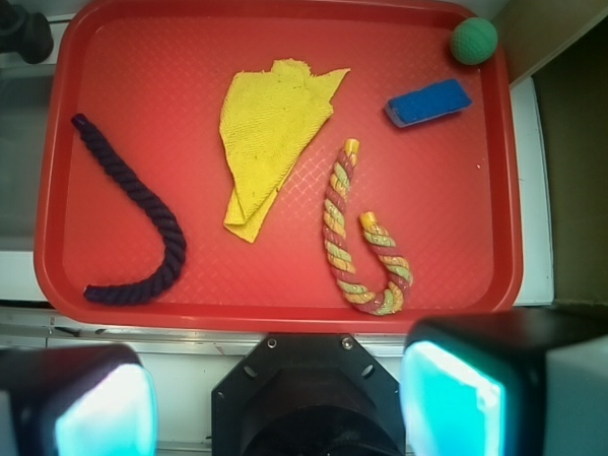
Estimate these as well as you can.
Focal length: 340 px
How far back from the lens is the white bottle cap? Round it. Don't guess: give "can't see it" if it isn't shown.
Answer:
can't see it
